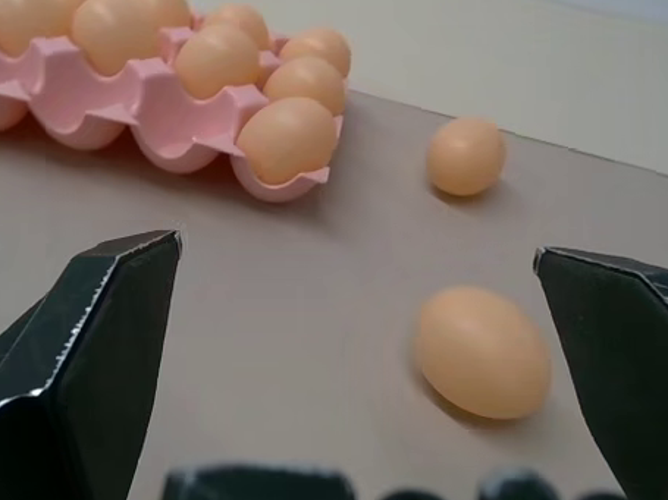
Pixel [420, 374] lies at roughly 21.1 centimetres from the camera.
Pixel [499, 324] lies at roughly 19.0 centimetres from the camera.
Pixel [47, 79] lies at roughly 24.4 centimetres from the camera.
Pixel [470, 305] lies at roughly 19.5 centimetres from the camera.
Pixel [25, 78] lies at roughly 25.4 centimetres from the camera.
Pixel [423, 219] lies at roughly 28.6 centimetres from the camera.
The z-distance from the camera to pixel [281, 96] is 28.0 centimetres.
